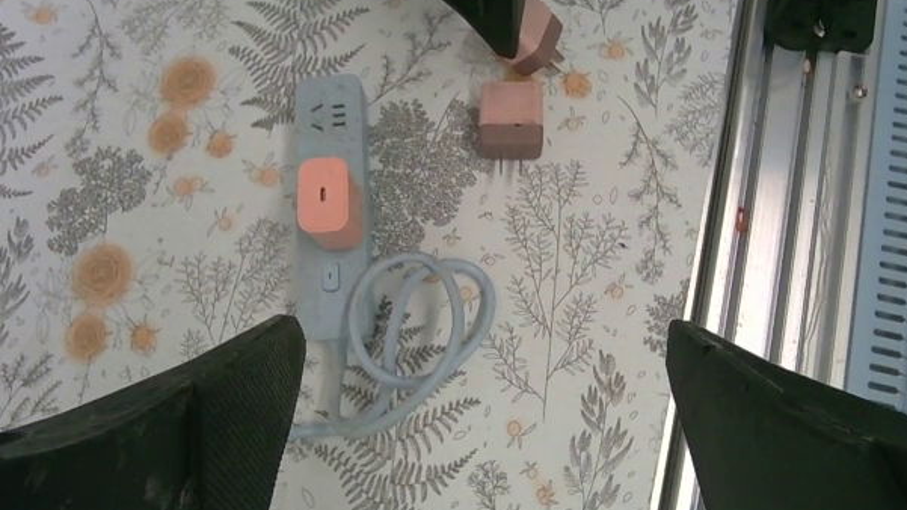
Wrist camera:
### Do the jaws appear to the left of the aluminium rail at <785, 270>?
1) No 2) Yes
2)

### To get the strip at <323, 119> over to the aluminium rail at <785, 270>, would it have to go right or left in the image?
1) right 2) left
1)

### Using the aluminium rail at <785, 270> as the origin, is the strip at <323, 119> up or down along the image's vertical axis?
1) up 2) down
1)

